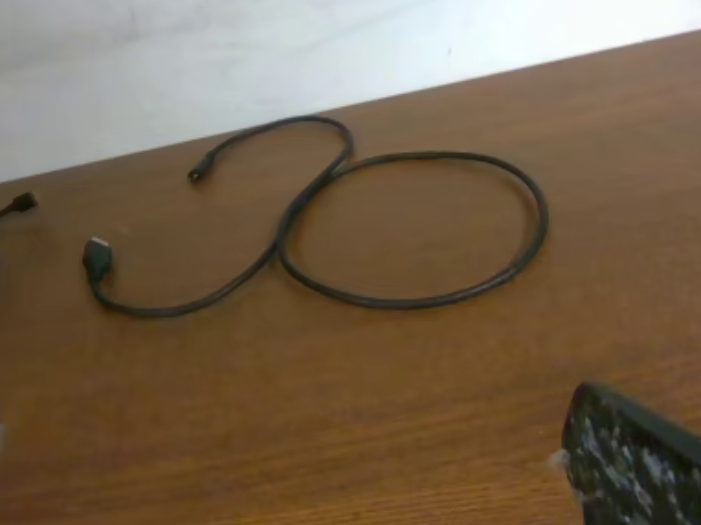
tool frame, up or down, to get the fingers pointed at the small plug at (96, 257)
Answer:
Go down.
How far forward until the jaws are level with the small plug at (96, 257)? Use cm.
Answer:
31.8 centimetres ahead.
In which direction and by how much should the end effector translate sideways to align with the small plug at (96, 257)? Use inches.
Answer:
Best guess: 5.9 inches to the left.
